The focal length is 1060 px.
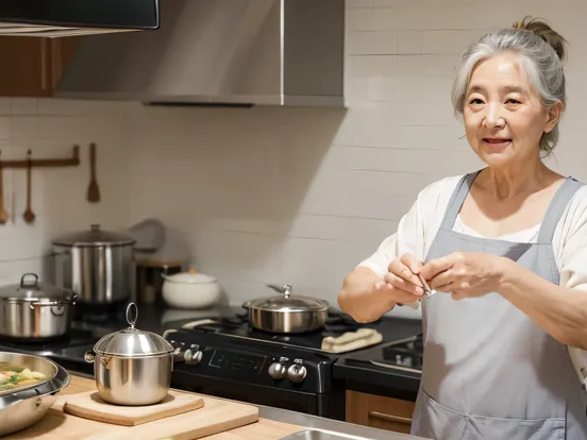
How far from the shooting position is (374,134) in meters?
3.94

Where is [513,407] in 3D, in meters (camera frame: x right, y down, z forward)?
(0.51, 0.44, 2.46)

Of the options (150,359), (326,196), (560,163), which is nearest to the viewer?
(150,359)

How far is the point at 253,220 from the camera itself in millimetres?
4375

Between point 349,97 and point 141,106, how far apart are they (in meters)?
1.13

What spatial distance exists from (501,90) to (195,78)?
1.67m

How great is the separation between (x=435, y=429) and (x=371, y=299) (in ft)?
1.19

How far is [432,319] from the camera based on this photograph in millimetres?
2586

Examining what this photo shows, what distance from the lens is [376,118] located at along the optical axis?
393cm

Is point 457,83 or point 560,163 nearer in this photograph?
point 457,83

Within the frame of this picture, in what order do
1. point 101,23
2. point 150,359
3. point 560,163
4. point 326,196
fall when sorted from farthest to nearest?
1. point 326,196
2. point 560,163
3. point 150,359
4. point 101,23

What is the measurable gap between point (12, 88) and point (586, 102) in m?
2.18

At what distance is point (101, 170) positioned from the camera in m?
4.66

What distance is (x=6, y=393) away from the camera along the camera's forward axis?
2.19m

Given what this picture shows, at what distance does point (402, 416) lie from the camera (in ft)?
10.7

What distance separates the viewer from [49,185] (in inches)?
174

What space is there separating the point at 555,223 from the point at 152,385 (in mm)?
988

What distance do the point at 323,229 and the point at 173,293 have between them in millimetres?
711

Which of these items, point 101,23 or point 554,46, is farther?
point 554,46

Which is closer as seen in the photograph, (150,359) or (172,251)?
(150,359)

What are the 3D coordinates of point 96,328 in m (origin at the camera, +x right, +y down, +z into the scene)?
(-0.76, 0.42, 4.10)

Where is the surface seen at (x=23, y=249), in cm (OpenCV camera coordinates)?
(-111, 12, 434)

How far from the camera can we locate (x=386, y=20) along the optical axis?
12.7 feet
